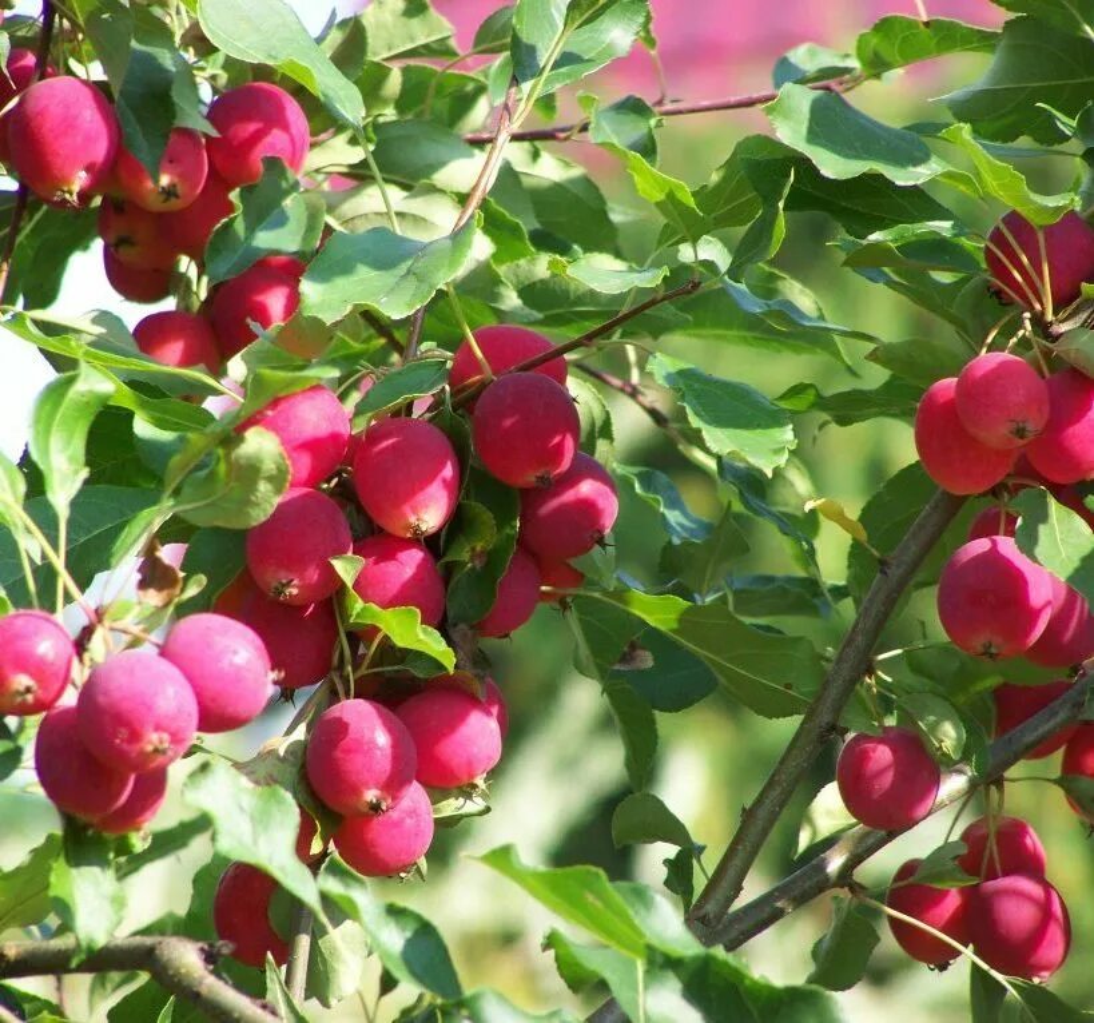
far object the thin twig near (661, 112) vs the tree branch near (822, 711) = The thin twig.
distance the spot at pixel (353, 781) to the thin twig near (661, 112) = 28.8 cm.
the red crabapple near (63, 139) depth value = 55.6 cm.
depth to the spot at pixel (353, 781) = 49.1 cm.
distance camera to the green leaf near (848, 138) = 55.5 cm.
